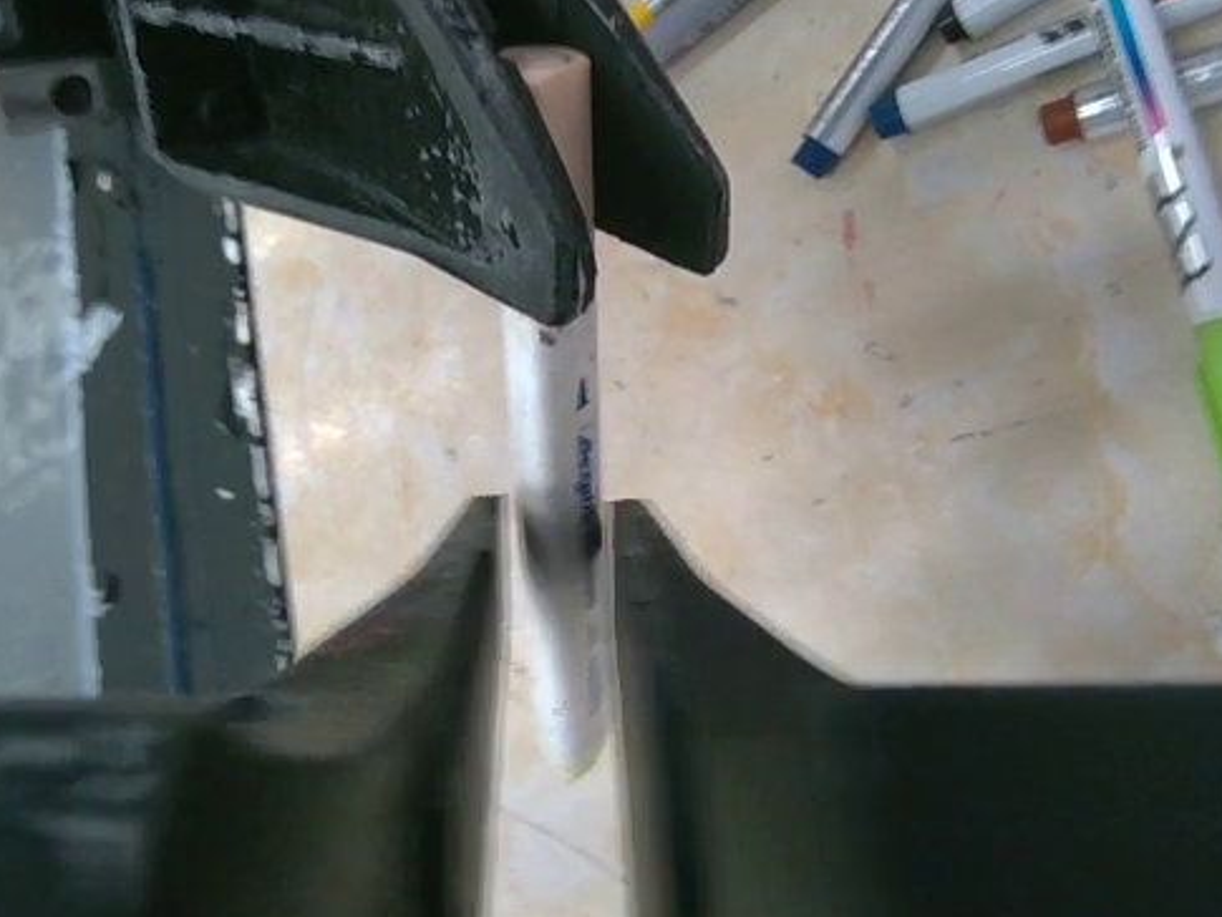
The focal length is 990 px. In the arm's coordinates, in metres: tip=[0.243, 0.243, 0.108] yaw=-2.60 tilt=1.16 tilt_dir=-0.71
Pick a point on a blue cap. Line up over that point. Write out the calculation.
Blue cap: at (817, 157)
Where the gripper would land: (564, 520)
Error right in the picture ≈ 0.009 m
Error up in the picture ≈ 0.088 m
Picture right, in the arm's axes = (cos(yaw), sin(yaw)) = (cos(-2.60), sin(-2.60)) = (-0.857, -0.516)
Picture up, in the arm's axes = (-sin(yaw), cos(yaw)) = (0.516, -0.857)
Move = error right × picture right + error up × picture up = 0.009 × (-0.857, -0.516) + 0.088 × (0.516, -0.857) = (0.038, -0.080) m
New position = tip + move = (0.243, 0.243) + (0.038, -0.080) = (0.281, 0.163) m
Distance to move = √(0.038² + (-0.080)²) = 0.089 m
Lined up before the move (within 0.02 m)? 0.089 ≥ 0.02, so no
